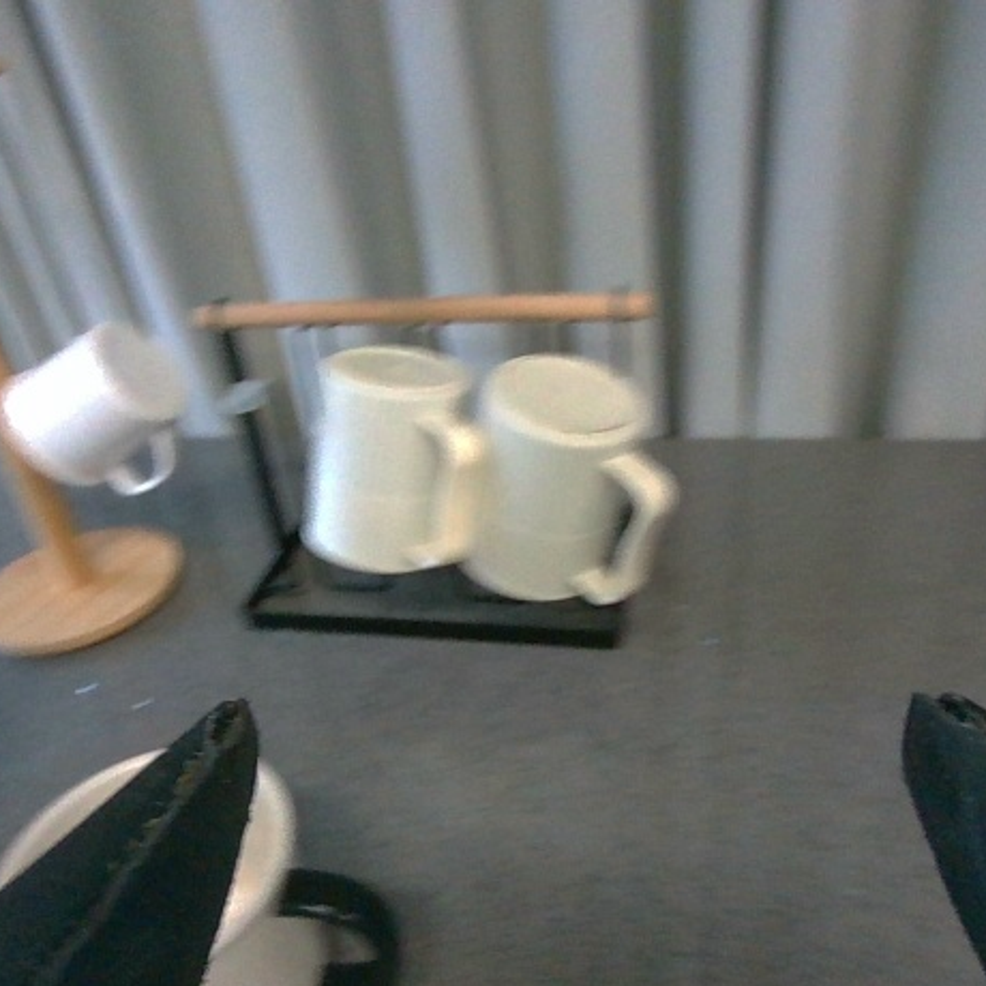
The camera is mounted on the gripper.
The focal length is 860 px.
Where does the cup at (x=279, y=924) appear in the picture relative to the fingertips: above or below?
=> Below.
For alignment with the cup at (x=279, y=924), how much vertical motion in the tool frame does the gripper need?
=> Down: 18.0 centimeters.
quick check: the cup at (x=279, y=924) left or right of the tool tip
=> Left.
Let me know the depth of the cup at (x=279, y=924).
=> 27.5 centimeters.
